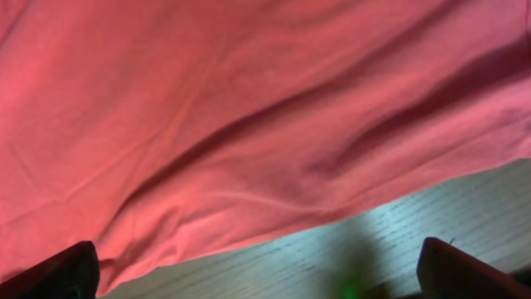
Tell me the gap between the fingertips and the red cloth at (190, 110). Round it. 15 cm
